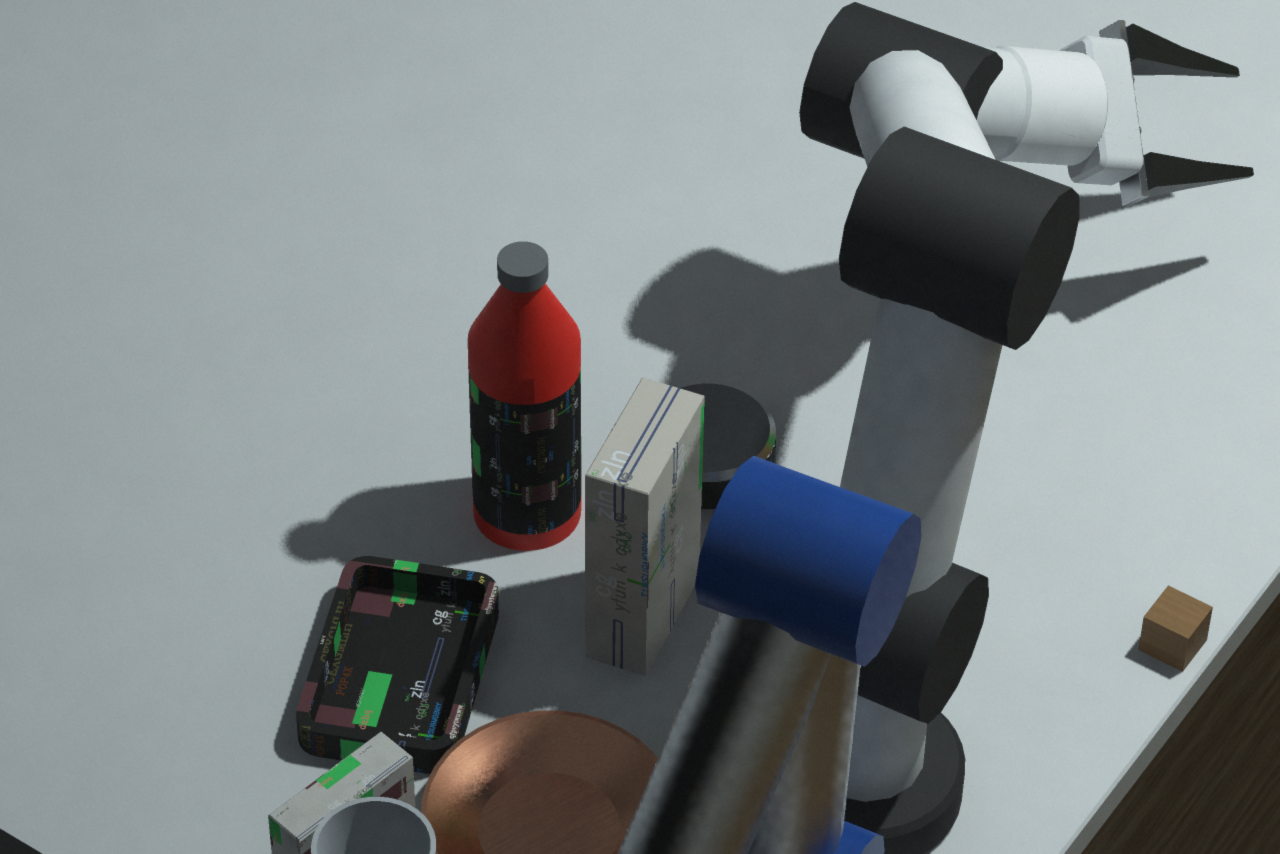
1. I need to know: is the box at [643, 525] over 280 cm from the camera? Reply YES or NO.
NO
2. Give me the depth of the cube at [1175, 628]. I need it in centimetres. Number only.
228
3. How far is point [737, 461] from where the picture was taken? I need it in centimetres. Number only.
236
4. How much distance separates the camera from the tray at [398, 659]? I need it in centimetres. Number only.
229
5. distance from camera to point [612, 749]? I need it in centimetres. Number only.
223
6. What depth does the camera see point [365, 693] at? I need it in centimetres. Number only.
227
7. Where along the depth axis is the bottle at [525, 408], counting from the camera? I need it in centimetres. Number only.
226
